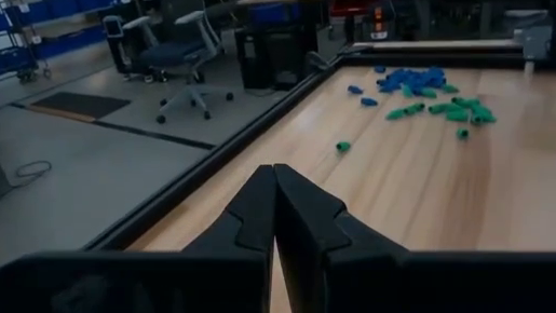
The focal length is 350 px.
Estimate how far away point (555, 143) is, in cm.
37.1
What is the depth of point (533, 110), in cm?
44.0
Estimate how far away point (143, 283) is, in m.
0.035
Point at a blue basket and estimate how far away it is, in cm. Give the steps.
Location: (63, 3)
Endpoints: (50, 8), (76, 2)
Apparent span = √((76 - 50)² + (8 - 2)²) = 27 px
Real span ≈ 35.9 cm
Distance = focal length × real span / apparent span = 350 × 35.9 / 27 = 465.4 cm
